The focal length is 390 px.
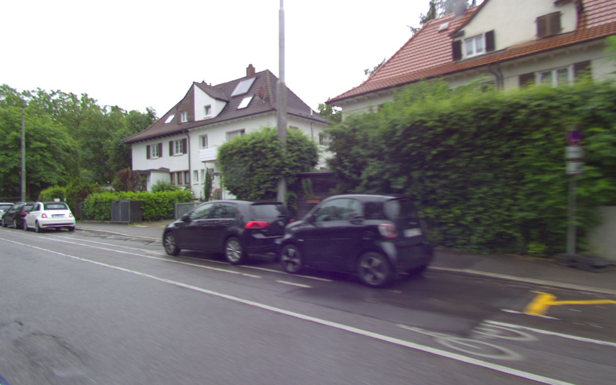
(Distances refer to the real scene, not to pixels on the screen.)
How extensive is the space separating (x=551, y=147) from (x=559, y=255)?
85.2 inches

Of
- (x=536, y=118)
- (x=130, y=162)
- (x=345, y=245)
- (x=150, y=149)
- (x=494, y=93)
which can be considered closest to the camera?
(x=345, y=245)

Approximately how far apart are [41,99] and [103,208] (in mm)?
53400

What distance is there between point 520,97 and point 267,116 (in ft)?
69.6

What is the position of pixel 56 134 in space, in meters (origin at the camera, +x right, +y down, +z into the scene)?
(-26.88, -6.07, 41.41)

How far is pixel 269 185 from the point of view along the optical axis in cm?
1280

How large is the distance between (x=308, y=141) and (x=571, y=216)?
8.25 metres

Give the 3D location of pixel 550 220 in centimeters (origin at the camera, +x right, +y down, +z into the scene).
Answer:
(490, 54, 791)

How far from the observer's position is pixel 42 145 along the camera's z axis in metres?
38.7

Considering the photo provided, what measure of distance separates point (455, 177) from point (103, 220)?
842 inches

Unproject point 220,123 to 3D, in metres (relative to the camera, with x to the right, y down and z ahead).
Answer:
(-6.75, -5.17, 29.88)

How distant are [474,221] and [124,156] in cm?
4108

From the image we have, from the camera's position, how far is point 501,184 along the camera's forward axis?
27.5ft

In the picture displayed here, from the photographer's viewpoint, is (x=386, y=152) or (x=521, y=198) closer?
(x=521, y=198)

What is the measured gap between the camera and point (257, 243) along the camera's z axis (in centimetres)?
838

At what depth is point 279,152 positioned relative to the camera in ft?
41.1

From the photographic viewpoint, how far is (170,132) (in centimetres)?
3363

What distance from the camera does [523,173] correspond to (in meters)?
8.17

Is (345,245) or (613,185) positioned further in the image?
(613,185)

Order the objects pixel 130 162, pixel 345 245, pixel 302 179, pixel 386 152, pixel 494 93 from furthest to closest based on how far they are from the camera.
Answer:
pixel 130 162 > pixel 302 179 > pixel 386 152 > pixel 494 93 > pixel 345 245

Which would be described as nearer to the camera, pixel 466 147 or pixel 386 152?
pixel 466 147

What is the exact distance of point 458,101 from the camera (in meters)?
8.85

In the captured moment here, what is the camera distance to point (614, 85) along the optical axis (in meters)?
7.03
